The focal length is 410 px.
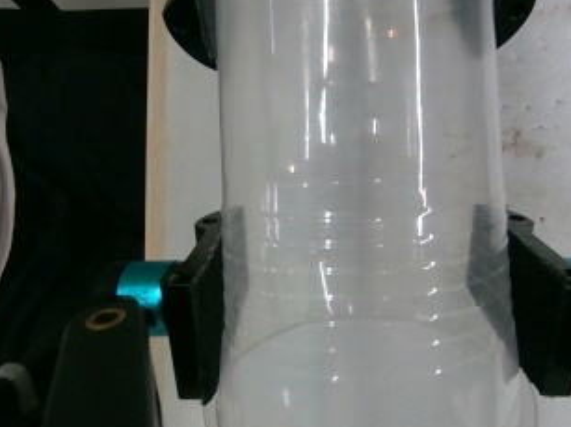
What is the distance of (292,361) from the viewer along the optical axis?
8.0 cm

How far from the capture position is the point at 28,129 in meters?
0.361

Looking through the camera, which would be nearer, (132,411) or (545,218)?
(132,411)

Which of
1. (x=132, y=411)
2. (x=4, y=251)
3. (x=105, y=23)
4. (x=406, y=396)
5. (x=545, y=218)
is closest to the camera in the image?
(x=132, y=411)

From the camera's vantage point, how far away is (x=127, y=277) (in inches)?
3.24

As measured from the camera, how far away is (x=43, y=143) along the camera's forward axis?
1.182 ft

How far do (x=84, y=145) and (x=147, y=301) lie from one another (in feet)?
1.076

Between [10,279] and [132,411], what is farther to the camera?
[10,279]

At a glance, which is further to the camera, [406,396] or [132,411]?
[406,396]

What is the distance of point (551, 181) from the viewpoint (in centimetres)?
18.2

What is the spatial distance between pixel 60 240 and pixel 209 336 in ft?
1.045

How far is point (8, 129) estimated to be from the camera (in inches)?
14.14

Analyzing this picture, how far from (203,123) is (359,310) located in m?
0.158

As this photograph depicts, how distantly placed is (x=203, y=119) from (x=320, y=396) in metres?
0.165

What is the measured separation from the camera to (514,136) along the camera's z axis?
0.187 m

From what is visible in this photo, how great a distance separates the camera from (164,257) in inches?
8.06

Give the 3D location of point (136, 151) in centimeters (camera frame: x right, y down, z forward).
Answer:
(-12.8, -5.4, 36.0)

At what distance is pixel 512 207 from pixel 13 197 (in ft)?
1.201

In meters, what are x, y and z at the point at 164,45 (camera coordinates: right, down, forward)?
(-0.064, -0.090, 0.220)

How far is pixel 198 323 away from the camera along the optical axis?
78 millimetres

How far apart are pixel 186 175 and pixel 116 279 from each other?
0.131 meters

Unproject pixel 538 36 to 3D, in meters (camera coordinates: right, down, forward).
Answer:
(0.126, -0.088, 0.191)

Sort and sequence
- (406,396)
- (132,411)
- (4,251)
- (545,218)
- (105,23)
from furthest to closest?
(105,23)
(4,251)
(545,218)
(406,396)
(132,411)
